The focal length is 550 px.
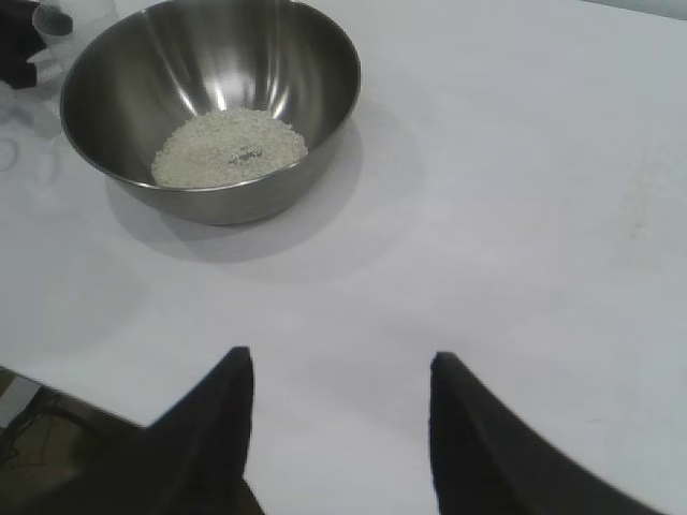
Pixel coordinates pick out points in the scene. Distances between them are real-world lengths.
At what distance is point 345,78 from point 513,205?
12.0 centimetres

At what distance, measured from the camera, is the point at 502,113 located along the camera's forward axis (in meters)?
0.362

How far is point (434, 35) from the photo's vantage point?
410 mm

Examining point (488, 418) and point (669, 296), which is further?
point (669, 296)

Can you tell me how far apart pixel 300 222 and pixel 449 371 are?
21.4cm

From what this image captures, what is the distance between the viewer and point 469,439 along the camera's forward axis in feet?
0.309

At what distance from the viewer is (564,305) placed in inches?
11.14

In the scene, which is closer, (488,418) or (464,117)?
(488,418)

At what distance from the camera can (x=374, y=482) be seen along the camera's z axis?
0.778 ft

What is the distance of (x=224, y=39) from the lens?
345 millimetres

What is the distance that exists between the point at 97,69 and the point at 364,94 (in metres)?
0.164

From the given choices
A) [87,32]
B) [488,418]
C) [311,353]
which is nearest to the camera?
[488,418]

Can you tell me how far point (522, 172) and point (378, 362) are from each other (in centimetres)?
15.1

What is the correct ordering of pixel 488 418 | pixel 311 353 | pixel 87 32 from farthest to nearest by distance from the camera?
pixel 87 32
pixel 311 353
pixel 488 418

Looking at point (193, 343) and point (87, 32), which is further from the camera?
point (87, 32)

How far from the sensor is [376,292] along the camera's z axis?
0.289m

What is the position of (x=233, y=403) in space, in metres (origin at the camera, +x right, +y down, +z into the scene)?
(-0.020, 0.028, 0.098)

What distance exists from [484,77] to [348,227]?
0.519 feet

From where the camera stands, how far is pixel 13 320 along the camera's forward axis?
0.931 ft

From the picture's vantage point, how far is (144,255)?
0.998 feet

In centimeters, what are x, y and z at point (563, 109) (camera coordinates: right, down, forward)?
(14.1, -8.9, 36.3)

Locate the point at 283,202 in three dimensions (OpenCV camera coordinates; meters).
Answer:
(-0.034, -0.023, 0.294)

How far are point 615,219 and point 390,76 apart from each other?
17.5 centimetres
